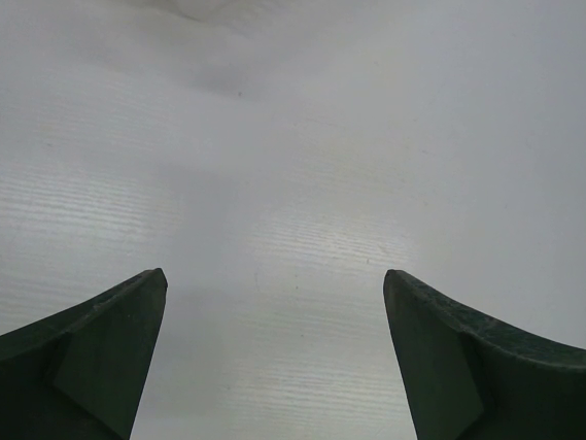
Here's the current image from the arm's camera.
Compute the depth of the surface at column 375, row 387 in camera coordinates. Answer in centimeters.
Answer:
30.1 centimeters
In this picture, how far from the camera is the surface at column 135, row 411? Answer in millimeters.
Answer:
120 millimeters
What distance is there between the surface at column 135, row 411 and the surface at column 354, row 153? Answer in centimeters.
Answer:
24.5 centimeters
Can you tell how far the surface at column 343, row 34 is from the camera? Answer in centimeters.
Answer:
32.5 centimeters
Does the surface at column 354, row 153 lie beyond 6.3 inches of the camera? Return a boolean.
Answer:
true
